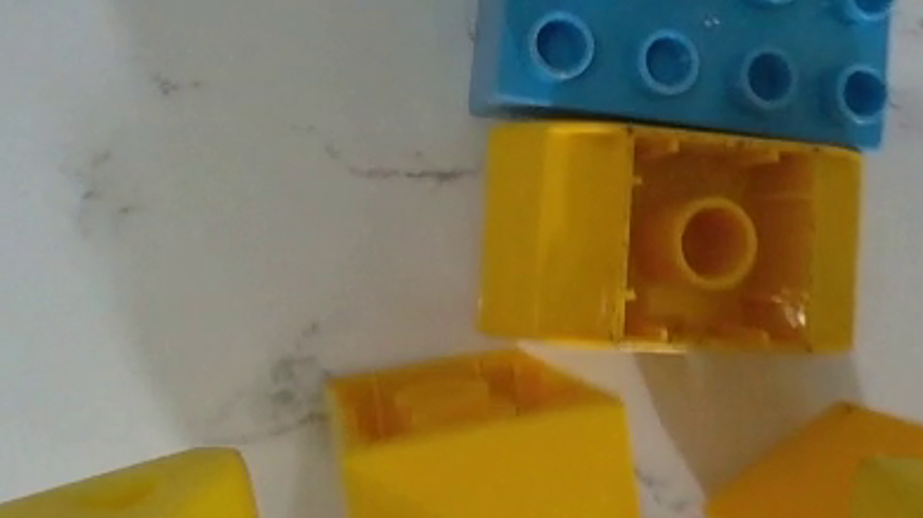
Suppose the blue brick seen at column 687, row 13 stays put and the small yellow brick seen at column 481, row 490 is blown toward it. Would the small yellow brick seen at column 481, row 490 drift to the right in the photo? yes
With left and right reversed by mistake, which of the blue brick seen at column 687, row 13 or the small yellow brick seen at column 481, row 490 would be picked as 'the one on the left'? the blue brick
